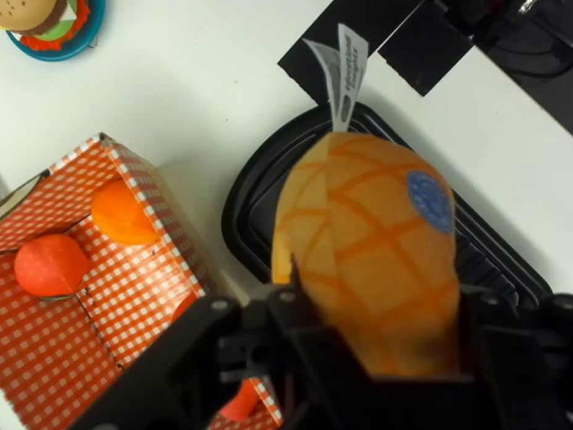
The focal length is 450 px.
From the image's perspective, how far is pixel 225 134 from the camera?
0.37 metres

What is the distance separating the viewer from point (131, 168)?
0.29 meters

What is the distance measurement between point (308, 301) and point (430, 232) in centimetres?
4.2

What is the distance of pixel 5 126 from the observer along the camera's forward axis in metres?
0.40

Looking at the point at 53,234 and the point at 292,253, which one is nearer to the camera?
the point at 292,253

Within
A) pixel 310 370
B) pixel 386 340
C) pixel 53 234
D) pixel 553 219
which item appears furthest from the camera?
pixel 53 234

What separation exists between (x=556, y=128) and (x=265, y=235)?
0.768 ft

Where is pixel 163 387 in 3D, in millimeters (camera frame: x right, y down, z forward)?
(-26, 36, 92)

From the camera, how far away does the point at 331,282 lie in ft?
0.41

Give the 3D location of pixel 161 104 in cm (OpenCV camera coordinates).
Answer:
(-10.5, -9.3, 37.6)

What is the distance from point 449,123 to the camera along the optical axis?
0.35 meters

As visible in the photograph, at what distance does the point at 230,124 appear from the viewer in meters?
0.37

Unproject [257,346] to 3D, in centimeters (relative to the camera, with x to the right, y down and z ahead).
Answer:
(-0.6, 2.8, 9.7)

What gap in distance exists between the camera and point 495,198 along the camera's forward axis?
1.165 feet

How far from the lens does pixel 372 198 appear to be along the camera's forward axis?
13.6 centimetres

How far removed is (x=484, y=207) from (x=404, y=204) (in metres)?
0.25

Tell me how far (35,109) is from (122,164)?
0.553ft

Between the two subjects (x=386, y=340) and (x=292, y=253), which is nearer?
(x=386, y=340)

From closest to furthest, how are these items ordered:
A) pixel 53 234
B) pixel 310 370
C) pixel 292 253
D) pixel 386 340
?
pixel 310 370 → pixel 386 340 → pixel 292 253 → pixel 53 234

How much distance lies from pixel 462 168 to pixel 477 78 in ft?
0.22

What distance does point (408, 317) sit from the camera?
121 mm

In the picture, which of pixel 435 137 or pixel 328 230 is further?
pixel 435 137

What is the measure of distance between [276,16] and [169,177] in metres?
0.16
